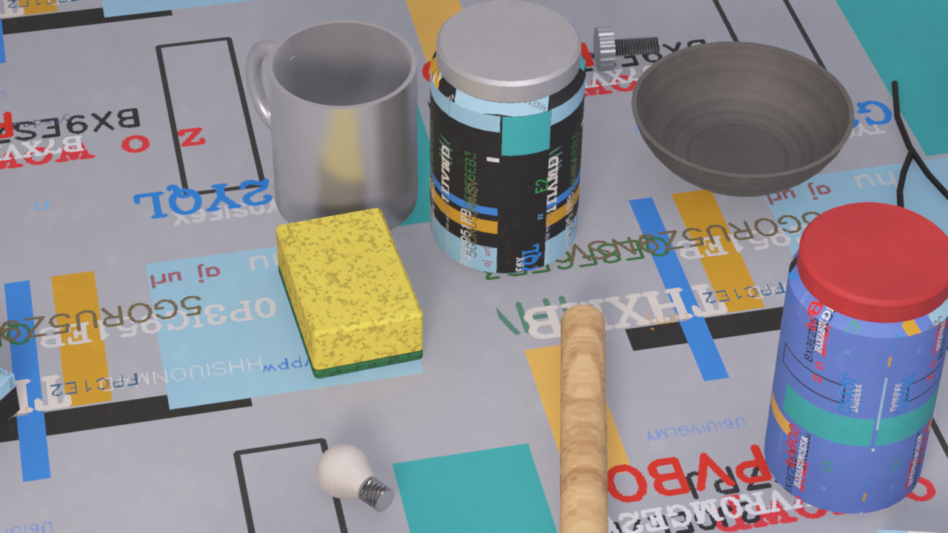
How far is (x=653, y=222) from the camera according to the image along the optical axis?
4.471 ft

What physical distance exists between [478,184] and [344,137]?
8.4cm

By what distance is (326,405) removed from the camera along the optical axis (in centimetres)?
124.4

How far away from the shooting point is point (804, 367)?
44.59 inches

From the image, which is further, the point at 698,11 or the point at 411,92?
the point at 698,11

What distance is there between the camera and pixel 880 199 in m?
1.382

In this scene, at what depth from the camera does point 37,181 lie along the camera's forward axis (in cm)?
138.4

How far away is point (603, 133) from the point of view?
4.680 feet

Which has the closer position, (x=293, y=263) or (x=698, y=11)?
(x=293, y=263)

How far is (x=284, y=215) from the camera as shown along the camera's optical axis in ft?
4.460

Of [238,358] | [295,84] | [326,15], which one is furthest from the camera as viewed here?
[326,15]

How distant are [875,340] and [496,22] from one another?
306 mm

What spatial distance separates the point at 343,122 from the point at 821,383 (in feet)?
1.068

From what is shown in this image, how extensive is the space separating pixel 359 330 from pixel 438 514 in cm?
11.9

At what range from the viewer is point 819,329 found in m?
1.110

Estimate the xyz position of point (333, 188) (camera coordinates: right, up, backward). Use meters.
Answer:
(-0.082, 0.046, -1.320)

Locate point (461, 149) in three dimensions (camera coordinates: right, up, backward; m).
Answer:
(-0.007, 0.065, -1.268)
